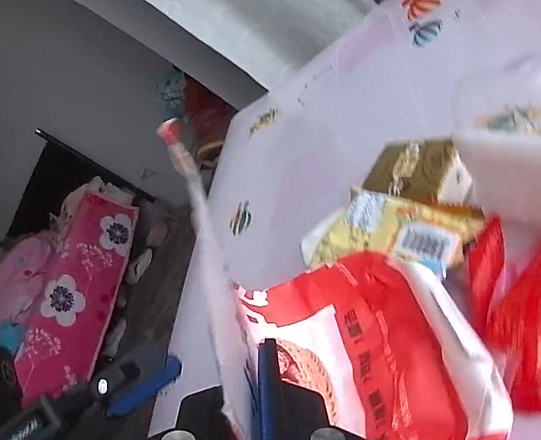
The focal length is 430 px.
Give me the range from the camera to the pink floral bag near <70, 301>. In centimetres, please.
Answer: 191.4
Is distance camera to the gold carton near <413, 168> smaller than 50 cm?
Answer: yes
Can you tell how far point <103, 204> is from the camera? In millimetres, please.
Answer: 2243
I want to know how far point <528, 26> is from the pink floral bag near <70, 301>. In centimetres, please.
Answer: 208.9
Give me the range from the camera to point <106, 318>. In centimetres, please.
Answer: 200.0
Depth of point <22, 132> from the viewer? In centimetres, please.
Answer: 211.1
